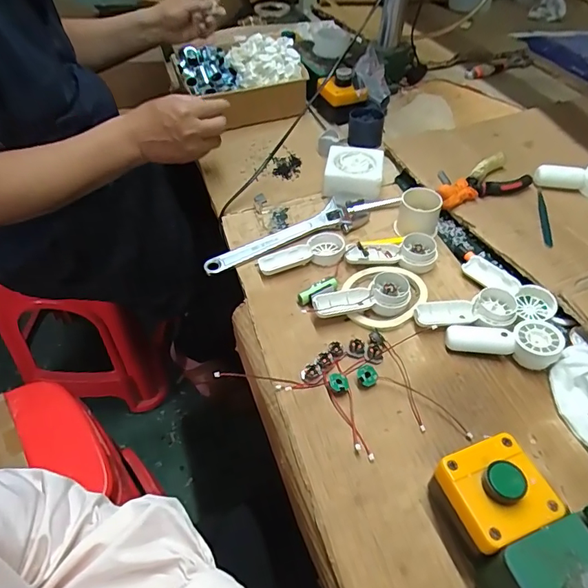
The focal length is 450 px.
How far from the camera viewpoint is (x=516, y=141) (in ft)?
2.433

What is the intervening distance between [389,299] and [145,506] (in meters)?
0.315

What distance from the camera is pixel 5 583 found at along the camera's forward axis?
25.4 cm

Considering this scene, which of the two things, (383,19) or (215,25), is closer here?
(383,19)

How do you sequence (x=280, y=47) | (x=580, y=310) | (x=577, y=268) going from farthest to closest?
(x=280, y=47) → (x=577, y=268) → (x=580, y=310)

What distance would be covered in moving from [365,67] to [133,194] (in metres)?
0.445

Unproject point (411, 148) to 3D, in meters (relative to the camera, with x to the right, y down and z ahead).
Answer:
(0.185, -0.230, 0.713)

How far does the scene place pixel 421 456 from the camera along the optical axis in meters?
0.411

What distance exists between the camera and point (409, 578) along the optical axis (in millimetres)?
343

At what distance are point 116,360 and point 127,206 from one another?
1.606ft

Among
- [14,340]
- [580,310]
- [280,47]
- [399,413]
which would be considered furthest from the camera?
[14,340]

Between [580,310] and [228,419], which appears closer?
[580,310]

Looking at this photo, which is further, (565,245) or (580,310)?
(565,245)

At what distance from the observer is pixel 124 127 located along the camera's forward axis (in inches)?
23.30

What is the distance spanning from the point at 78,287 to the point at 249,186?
1.296 feet

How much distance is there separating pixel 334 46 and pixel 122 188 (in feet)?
1.537

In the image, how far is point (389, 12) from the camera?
0.842 m

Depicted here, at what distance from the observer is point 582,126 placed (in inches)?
30.99

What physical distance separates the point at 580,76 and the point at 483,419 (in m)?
0.921

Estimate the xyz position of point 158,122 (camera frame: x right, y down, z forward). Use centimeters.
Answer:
(-17.8, -22.3, 59.1)

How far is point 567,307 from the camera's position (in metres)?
0.507

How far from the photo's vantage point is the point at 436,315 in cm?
50.1

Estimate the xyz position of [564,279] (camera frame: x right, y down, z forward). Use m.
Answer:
(0.322, -0.017, 0.538)
